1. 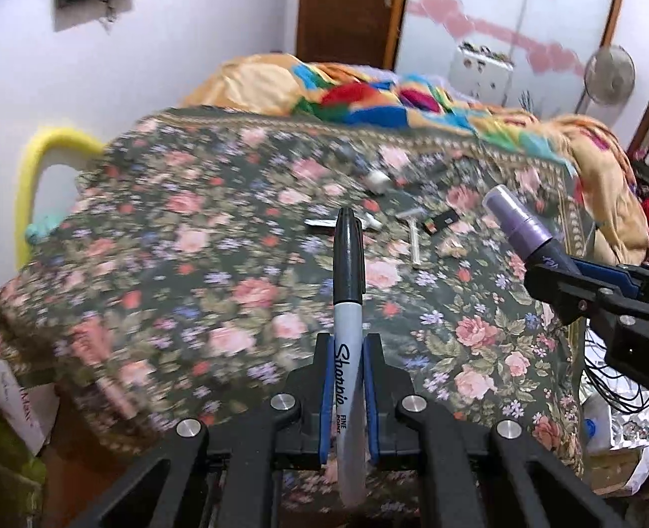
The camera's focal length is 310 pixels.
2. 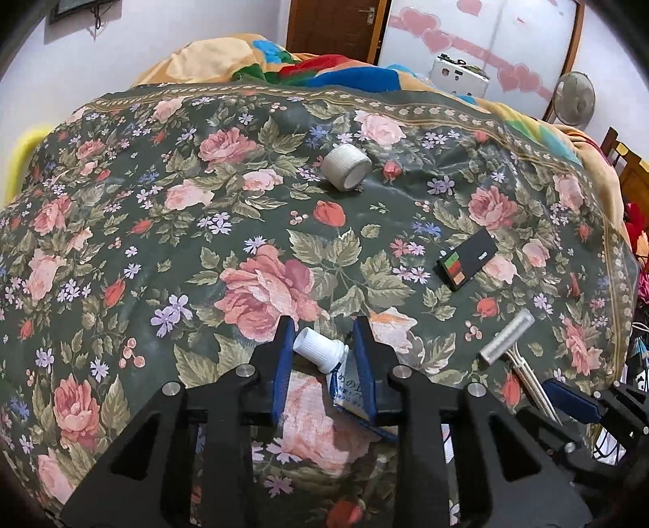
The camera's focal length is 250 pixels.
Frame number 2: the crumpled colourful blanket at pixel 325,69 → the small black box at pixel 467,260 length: 37 centimetres
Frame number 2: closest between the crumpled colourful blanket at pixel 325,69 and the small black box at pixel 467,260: the small black box
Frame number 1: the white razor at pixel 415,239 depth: 42 centimetres
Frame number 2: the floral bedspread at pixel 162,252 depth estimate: 15 centimetres
